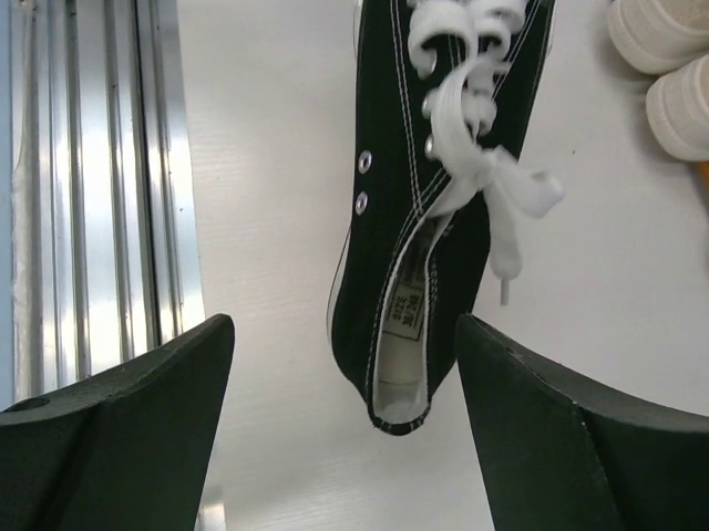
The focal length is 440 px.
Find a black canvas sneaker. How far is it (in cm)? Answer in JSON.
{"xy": [449, 69], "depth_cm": 14.0}
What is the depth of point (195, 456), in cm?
11.2
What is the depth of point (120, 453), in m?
0.076
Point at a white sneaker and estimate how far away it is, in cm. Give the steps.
Location: (678, 99)
Edge pixels: (677, 71), (677, 157)
Size in the image = 157 - 71 = 86 px
Actual size ≈ 7.0 cm
Distance = focal length * actual size / size in the image = 440 * 7.0 / 86 = 35.8 cm
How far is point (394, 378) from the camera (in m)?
0.163
